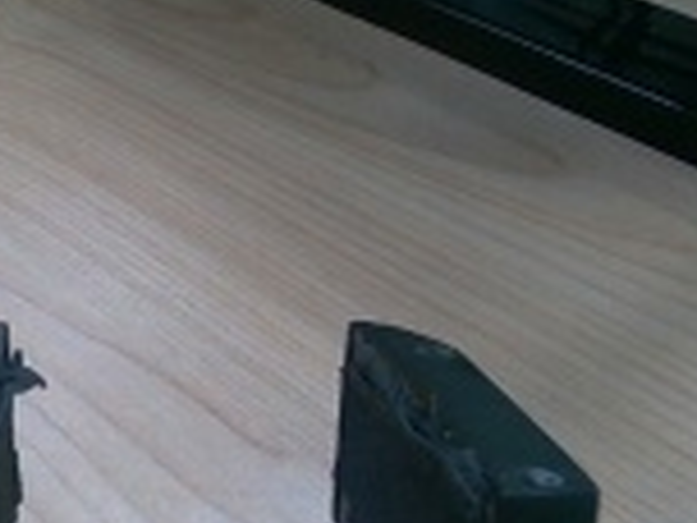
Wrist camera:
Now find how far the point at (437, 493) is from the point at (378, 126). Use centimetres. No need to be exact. I'd say 18 centimetres.
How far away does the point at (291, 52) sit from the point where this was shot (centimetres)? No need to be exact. Looks like 27 centimetres.
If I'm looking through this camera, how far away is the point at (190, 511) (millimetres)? About 188 millimetres from the camera.
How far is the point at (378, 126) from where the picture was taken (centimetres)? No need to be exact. Around 25 centimetres.
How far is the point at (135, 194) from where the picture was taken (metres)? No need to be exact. 0.24 metres or so.
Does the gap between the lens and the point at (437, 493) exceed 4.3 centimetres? yes
